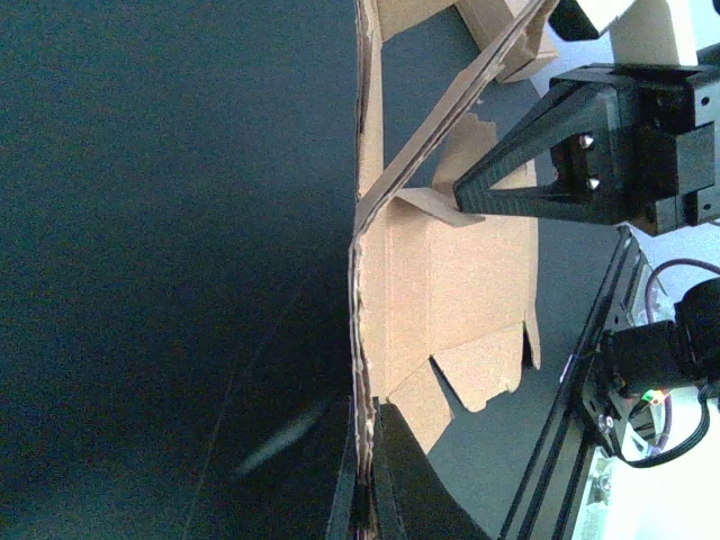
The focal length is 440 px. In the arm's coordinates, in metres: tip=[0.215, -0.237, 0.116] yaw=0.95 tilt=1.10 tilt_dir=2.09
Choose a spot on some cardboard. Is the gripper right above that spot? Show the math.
Cardboard: pixel (441, 289)
Where the gripper would land: (186, 462)
Error right in the picture ≈ 0.130 m
Error up in the picture ≈ 0.108 m
Picture right, in the arm's axes = (cos(yaw), sin(yaw)) = (cos(0.95), sin(0.95)) = (0.582, 0.813)
Picture up, in the arm's axes = (-sin(yaw), cos(yaw)) = (-0.813, 0.582)
Move = error right × picture right + error up × picture up = 0.130 × (0.582, 0.813) + 0.108 × (-0.813, 0.582) = (-0.012, 0.169) m
Goal = tip + move = (0.215, -0.237) + (-0.012, 0.169) = (0.203, -0.068) m
Distance to move = √((-0.012)² + 0.169²) = 0.169 m
Lined up (within 0.02 m)? 0.169 ≥ 0.02, so no
